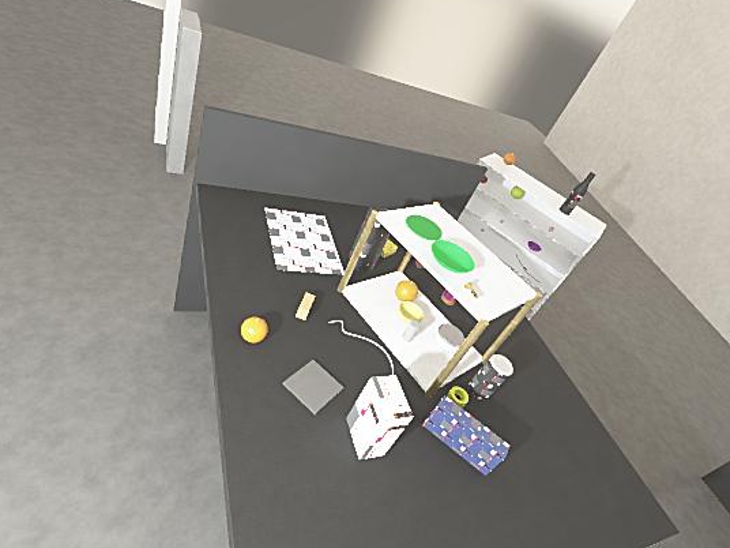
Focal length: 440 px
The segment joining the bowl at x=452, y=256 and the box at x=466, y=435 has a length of 41.9 cm.
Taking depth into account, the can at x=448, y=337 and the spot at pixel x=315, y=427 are 47.7 cm apart.
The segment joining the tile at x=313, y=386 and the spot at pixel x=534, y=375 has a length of 70.7 cm.
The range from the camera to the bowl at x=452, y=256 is 110.6 cm.
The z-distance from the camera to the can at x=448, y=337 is 125.5 cm.
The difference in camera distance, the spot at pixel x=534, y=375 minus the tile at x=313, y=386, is 31.4 cm.
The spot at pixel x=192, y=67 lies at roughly 212.9 cm from the camera.
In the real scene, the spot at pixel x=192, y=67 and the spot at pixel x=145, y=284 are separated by 106.0 cm, point to point.
